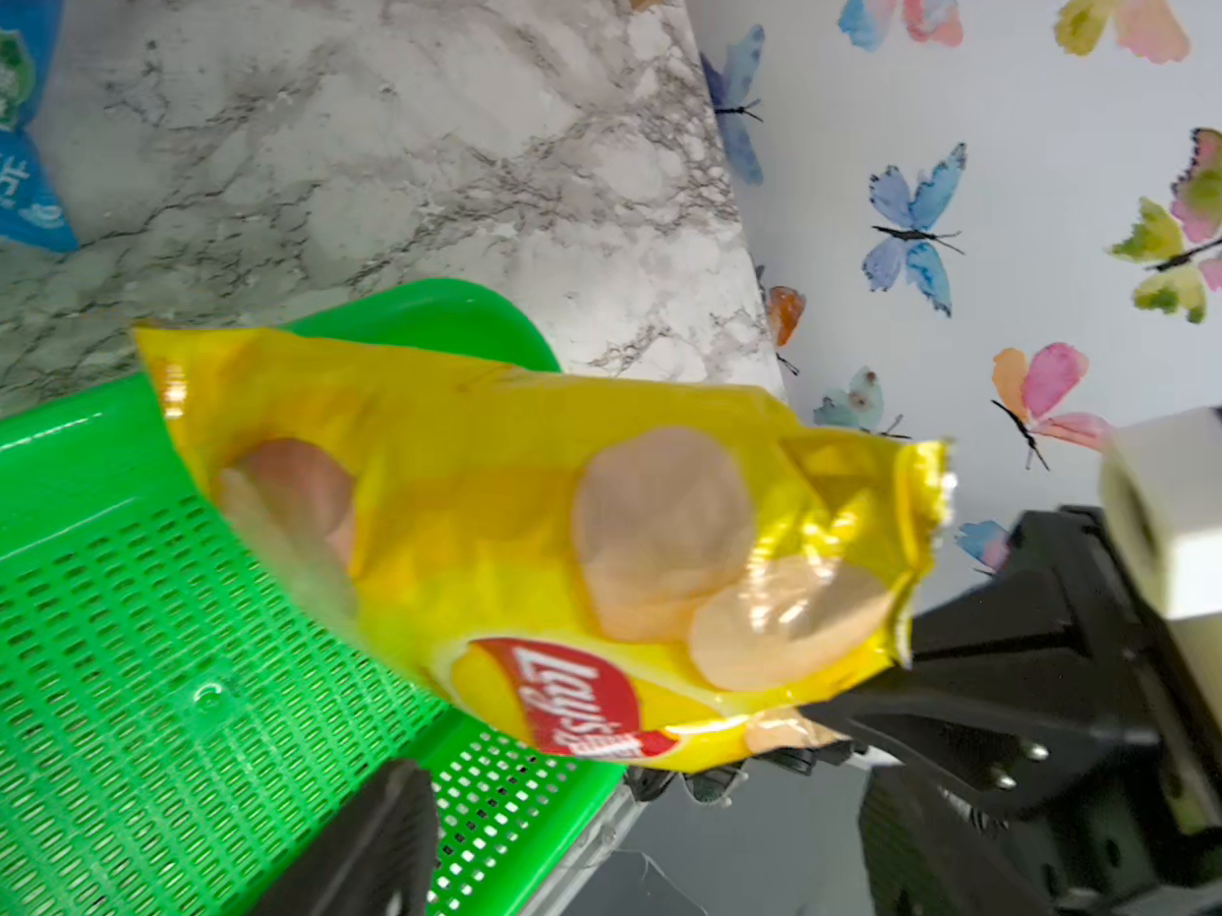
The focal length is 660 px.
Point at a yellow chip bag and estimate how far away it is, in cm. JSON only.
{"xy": [536, 540], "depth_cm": 12.7}
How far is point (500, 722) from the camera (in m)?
0.154
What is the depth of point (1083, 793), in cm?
16.8
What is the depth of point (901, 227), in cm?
64.0
